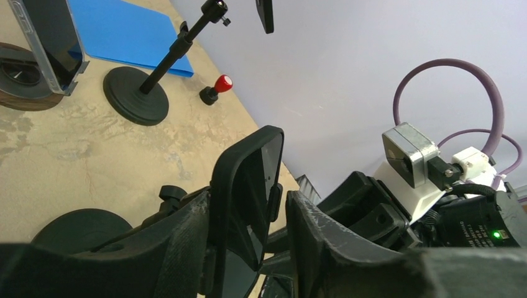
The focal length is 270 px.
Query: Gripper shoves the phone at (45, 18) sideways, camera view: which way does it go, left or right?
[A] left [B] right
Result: [A]
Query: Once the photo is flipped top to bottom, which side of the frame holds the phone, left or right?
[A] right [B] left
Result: [B]
